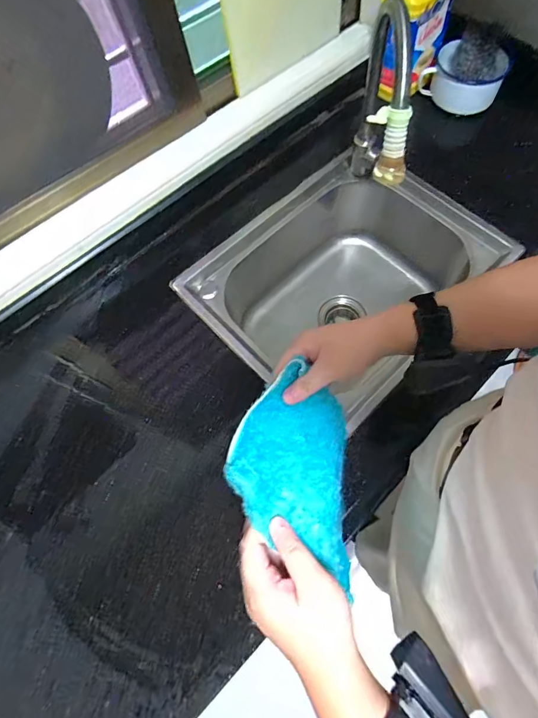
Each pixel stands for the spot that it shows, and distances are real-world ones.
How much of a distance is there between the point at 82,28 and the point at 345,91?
551 millimetres

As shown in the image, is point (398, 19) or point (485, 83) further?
point (485, 83)

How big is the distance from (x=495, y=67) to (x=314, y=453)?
0.94 metres

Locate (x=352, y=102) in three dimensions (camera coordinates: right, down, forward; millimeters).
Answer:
(193, -587, 854)

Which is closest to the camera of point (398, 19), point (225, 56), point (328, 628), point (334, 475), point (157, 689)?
point (328, 628)

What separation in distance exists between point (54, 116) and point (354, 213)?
0.61 m

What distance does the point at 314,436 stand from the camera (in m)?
0.41

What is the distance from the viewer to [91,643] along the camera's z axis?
0.55 metres

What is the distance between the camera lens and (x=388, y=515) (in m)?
0.61

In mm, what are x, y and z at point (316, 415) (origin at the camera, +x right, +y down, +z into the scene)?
(51, 55, 418)

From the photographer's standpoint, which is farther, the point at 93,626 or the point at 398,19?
the point at 93,626

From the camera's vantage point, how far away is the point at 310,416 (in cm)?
41.3

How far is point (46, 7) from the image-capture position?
0.52 m

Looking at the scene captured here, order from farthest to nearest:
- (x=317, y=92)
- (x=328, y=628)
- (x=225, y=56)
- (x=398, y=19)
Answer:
(x=317, y=92), (x=225, y=56), (x=398, y=19), (x=328, y=628)

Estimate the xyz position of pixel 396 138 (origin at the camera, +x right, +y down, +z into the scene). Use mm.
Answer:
(175, -301, 507)

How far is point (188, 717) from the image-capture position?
51.3 centimetres

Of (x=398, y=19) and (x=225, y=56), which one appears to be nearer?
(x=398, y=19)

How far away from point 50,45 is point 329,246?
63.3cm

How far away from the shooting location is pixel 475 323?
1.327 ft

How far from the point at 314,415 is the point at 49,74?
650 millimetres

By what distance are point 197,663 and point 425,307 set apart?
500 millimetres

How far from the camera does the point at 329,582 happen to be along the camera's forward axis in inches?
13.18

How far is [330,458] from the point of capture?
0.42 metres
